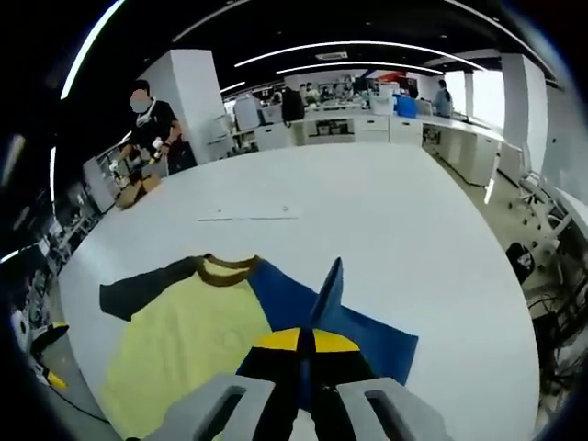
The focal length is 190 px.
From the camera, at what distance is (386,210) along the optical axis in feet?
1.287

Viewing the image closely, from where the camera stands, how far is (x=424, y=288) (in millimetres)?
238

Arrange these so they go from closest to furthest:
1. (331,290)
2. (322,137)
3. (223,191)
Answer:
1. (331,290)
2. (223,191)
3. (322,137)

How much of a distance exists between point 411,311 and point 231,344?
244 mm

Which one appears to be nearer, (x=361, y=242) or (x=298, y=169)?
(x=361, y=242)

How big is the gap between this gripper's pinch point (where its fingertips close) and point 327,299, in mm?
17

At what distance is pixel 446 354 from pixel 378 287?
14.2cm

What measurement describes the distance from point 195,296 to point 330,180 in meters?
0.453

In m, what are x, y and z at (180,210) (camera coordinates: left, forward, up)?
(0.428, 0.584, 0.099)

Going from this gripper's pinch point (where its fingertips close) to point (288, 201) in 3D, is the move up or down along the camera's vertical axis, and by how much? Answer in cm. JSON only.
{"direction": "up", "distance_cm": 14.9}

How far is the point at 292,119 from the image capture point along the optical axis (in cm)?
190.1

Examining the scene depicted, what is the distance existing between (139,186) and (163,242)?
82.1 centimetres

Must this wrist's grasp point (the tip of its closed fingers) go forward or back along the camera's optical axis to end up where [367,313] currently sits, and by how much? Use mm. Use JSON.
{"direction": "forward", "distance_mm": 105}

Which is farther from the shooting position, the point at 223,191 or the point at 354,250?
the point at 223,191

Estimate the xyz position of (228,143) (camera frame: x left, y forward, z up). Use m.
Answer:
(1.147, 2.607, 1.480)

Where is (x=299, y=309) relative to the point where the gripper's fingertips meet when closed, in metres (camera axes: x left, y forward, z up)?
(0.016, 0.123, -0.039)

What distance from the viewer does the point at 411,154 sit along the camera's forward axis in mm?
647

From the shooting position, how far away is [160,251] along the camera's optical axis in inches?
16.61

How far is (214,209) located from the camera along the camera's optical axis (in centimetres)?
52.8

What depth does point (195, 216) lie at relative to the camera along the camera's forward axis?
52.4cm

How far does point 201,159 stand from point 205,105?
898mm

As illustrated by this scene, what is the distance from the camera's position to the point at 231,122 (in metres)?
2.086

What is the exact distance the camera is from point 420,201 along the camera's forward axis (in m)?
0.400

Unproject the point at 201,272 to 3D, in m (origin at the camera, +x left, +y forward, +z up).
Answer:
(0.189, 0.328, -0.063)

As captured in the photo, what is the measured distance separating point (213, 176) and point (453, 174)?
2861mm

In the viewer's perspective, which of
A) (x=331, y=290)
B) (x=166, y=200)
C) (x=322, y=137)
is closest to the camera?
(x=331, y=290)

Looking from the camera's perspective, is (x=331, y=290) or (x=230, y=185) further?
(x=230, y=185)
